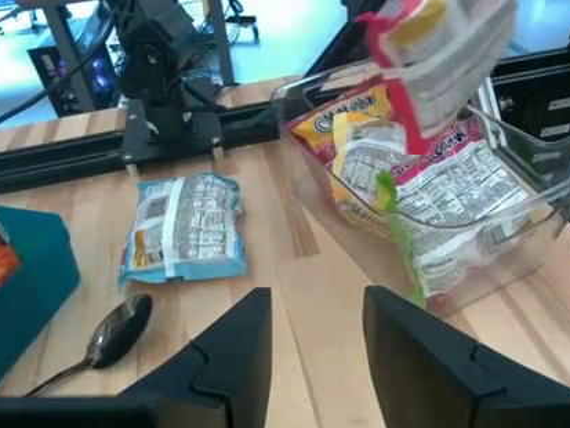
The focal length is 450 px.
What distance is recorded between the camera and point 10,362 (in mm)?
348

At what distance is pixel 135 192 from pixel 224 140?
0.128 m

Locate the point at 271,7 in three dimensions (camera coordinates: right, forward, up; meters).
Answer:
(-0.121, 3.887, 1.768)

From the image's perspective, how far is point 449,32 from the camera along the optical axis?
262mm

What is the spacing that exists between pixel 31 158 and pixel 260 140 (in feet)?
0.997

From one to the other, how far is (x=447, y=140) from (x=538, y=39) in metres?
2.748

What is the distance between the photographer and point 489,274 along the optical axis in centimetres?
34.5

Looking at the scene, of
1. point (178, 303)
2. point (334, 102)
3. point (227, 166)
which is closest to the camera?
point (178, 303)

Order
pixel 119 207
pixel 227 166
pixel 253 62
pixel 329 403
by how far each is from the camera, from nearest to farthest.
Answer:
pixel 329 403
pixel 119 207
pixel 227 166
pixel 253 62

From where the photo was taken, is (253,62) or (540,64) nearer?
(540,64)

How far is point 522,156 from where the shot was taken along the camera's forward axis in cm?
38.5

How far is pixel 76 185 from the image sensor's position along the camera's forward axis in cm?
55.1

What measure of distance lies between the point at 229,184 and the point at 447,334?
397 millimetres

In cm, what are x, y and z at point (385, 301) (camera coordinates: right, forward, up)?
(2.1, 9.4, -1.9)

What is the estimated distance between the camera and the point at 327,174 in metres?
0.396

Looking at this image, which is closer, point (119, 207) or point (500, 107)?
point (119, 207)

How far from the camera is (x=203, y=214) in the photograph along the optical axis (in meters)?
0.409

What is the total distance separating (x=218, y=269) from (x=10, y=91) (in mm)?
3401

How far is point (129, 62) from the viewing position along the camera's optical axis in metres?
0.481

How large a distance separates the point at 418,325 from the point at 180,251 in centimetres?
33.0

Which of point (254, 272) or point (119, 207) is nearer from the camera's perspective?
point (254, 272)

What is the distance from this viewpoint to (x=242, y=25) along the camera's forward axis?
11.409ft

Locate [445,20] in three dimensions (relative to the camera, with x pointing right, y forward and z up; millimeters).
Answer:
(91, 257, 110)
